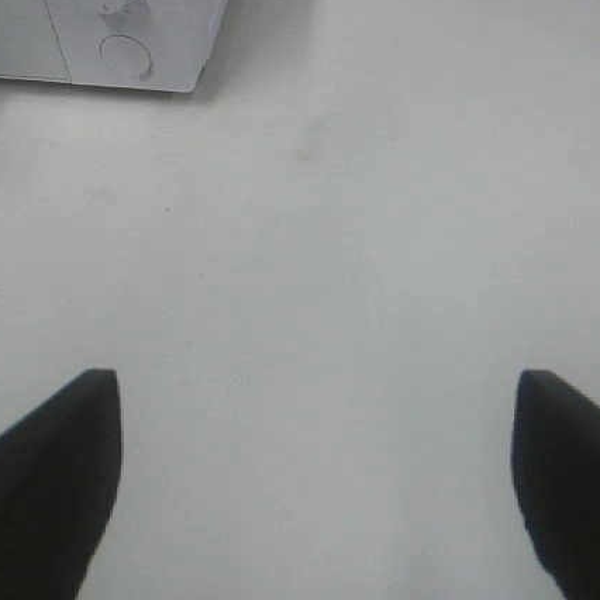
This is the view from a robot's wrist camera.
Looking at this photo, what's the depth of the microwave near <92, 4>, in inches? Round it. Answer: 18 inches
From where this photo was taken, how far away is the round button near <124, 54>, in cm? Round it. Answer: 50 centimetres
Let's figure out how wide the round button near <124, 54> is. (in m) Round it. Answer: 0.03 metres
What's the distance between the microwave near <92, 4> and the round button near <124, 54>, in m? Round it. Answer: 0.05 metres
